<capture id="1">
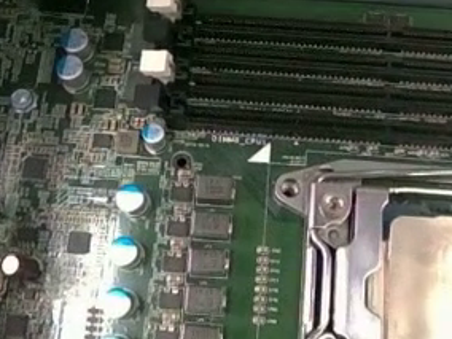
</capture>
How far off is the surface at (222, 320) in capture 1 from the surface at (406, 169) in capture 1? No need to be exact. About 7 centimetres
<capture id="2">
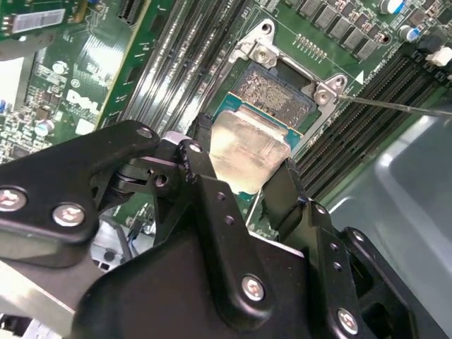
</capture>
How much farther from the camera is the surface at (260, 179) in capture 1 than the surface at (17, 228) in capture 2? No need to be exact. 13 centimetres
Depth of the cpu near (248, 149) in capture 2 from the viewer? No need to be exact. About 14 centimetres
